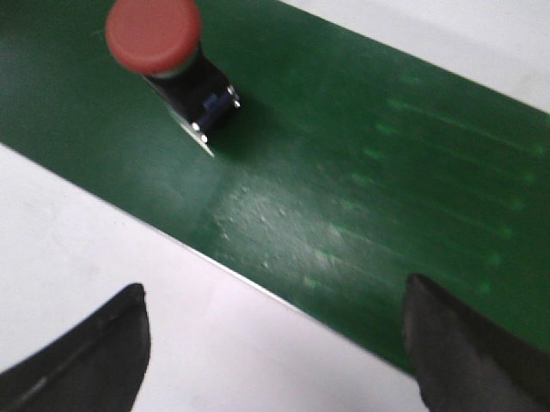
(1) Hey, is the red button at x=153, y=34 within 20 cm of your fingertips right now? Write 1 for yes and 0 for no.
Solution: 1
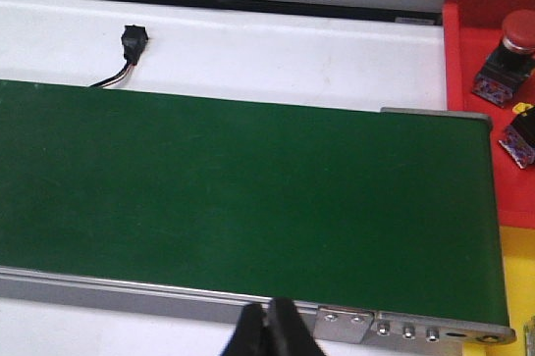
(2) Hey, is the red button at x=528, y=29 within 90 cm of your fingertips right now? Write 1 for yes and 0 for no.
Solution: 1
